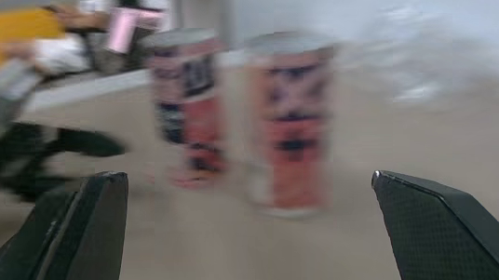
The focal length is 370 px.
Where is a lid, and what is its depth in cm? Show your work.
Pixel: (175, 34)
Edge pixels: (141, 43), (215, 32)
Size in pixels = √((215 - 141)² + (43 - 32)²) = 75 px
Real size ≈ 6.9 cm
Depth = focal length · real size / size in pixels = 370 · 6.9 / 75 = 34.0 cm
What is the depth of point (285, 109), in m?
0.271
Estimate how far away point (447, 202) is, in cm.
7.2
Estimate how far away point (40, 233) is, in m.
0.064
